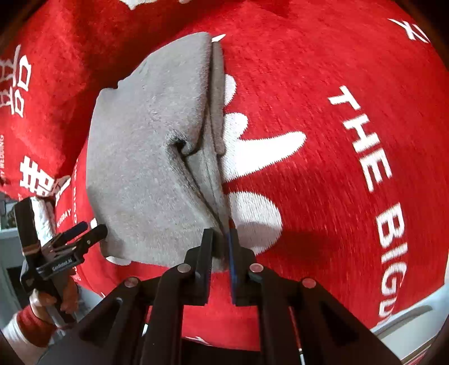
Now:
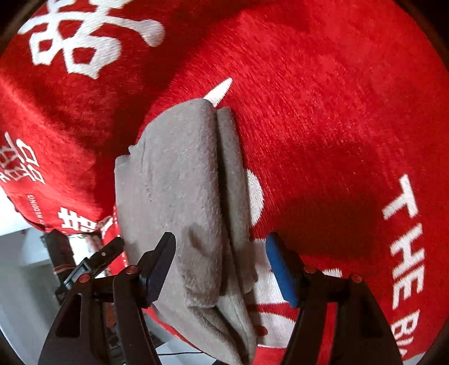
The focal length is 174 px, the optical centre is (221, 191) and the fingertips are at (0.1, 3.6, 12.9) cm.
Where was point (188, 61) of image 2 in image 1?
[197, 21]
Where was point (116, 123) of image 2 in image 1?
[122, 52]
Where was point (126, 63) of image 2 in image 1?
[158, 6]
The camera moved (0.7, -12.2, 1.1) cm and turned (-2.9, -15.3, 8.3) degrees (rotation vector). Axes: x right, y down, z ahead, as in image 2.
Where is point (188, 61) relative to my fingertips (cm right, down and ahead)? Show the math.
Match in image 1: (197, 21)
Lens distortion: too large to triangulate
Estimated depth ≈ 16.1 cm
Right of the camera ≈ -4.0 cm
Down from the camera ≈ -15.3 cm
From the fingertips = (right, down, depth) - fingertips = (-4.0, -15.3, 16.1) - (0.1, 3.6, 12.9) = (-4.1, -18.9, 3.2) cm
Is that point where the fingertips would close? no
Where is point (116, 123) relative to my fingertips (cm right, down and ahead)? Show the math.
Match in image 1: (122, 52)
Lens distortion: too large to triangulate
Estimated depth ≈ 20.6 cm
Right of the camera ≈ -15.4 cm
Down from the camera ≈ -9.9 cm
From the fingertips = (right, down, depth) - fingertips = (-15.4, -9.9, 20.6) - (0.1, 3.6, 12.9) = (-15.5, -13.5, 7.7) cm
Is that point where the fingertips would close? no
